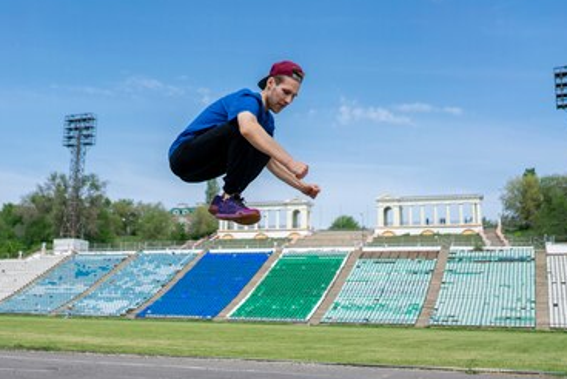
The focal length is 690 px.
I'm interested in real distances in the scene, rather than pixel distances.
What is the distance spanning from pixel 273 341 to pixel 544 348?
1020 centimetres

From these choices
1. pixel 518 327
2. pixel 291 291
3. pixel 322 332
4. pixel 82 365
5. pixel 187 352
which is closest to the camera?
pixel 82 365

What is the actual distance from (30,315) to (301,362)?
1816 inches

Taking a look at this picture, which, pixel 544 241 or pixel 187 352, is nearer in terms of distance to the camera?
pixel 187 352

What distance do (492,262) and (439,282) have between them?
5935 mm

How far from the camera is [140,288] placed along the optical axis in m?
62.2

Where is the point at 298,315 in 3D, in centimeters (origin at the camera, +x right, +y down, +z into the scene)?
(104, 940, 5209)

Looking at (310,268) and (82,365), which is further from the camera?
(310,268)

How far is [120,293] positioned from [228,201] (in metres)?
56.3

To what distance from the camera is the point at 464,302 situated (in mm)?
51631

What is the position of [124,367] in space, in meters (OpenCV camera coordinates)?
(-3.32, 3.70, 14.21)

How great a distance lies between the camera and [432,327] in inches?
1843

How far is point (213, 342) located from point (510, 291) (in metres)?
33.2

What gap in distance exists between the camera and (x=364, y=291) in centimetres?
5595

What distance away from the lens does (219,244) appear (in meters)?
77.0

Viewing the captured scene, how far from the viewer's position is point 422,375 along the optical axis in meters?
13.9

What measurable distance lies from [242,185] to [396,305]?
46299 millimetres

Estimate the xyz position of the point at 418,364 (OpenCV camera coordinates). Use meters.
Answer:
(3.12, 4.07, 16.48)

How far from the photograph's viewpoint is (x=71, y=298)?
61409 mm

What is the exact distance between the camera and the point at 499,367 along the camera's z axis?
1609cm

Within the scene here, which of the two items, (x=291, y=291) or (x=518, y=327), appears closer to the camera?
(x=518, y=327)

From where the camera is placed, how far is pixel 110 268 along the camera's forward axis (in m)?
69.3

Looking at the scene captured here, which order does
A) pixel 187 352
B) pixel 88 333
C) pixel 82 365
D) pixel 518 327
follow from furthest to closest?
pixel 518 327 → pixel 88 333 → pixel 187 352 → pixel 82 365
